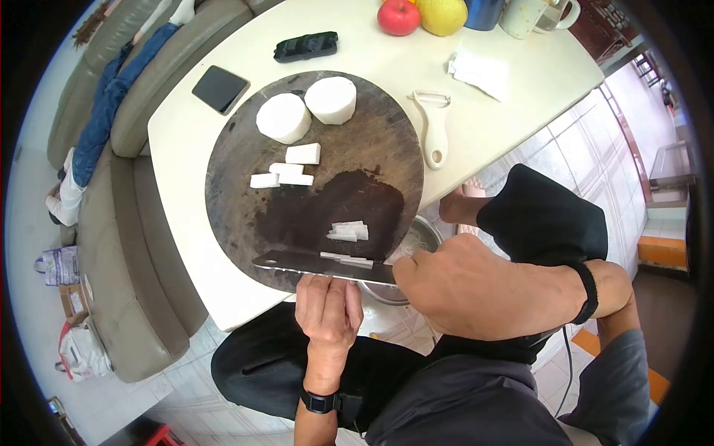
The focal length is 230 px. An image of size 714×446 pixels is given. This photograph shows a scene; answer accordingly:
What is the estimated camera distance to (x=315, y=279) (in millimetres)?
238

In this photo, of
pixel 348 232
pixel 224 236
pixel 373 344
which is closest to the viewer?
pixel 348 232

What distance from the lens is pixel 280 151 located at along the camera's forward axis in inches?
10.91

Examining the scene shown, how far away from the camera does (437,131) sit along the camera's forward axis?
271mm

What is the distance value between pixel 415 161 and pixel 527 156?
0.767 metres

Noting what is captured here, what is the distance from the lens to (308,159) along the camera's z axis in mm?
258

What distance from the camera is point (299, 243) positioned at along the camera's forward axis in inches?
10.96

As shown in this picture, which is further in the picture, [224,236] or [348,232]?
[224,236]

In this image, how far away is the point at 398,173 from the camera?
0.260 metres

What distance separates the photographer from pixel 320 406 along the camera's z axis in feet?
0.845

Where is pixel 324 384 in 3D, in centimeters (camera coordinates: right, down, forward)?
(-4.3, 20.7, 26.6)

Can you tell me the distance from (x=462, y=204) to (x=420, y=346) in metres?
0.338

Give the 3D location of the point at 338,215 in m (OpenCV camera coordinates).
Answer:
(-0.021, -0.023, 0.271)

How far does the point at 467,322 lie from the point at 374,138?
0.225 meters

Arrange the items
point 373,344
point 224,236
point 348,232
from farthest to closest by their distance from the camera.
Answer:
point 373,344, point 224,236, point 348,232

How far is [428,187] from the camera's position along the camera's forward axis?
294 millimetres

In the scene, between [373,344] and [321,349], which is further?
[373,344]

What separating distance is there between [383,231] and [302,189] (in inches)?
4.41

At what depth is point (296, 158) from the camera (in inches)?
10.26

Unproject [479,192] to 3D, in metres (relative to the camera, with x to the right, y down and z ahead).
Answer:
(0.418, -0.144, 0.683)

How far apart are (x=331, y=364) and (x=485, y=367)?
24.3cm

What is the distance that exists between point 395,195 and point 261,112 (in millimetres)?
195
